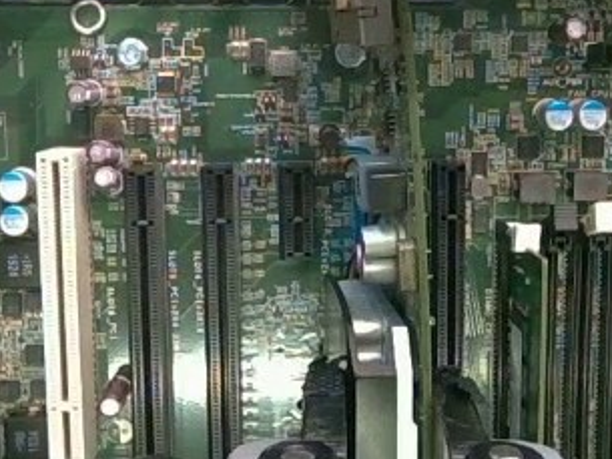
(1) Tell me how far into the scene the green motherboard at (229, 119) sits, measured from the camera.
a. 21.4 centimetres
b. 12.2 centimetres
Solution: a. 21.4 centimetres
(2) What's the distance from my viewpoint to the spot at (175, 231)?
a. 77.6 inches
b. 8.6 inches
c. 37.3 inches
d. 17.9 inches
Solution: b. 8.6 inches
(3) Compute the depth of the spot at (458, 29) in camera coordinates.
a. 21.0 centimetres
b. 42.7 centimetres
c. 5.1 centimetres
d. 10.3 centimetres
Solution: a. 21.0 centimetres
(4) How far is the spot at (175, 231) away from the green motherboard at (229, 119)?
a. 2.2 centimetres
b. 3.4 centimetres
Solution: b. 3.4 centimetres
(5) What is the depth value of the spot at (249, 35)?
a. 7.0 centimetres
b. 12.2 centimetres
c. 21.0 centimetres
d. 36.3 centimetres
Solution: c. 21.0 centimetres
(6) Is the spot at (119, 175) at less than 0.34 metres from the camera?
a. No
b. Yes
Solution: b. Yes
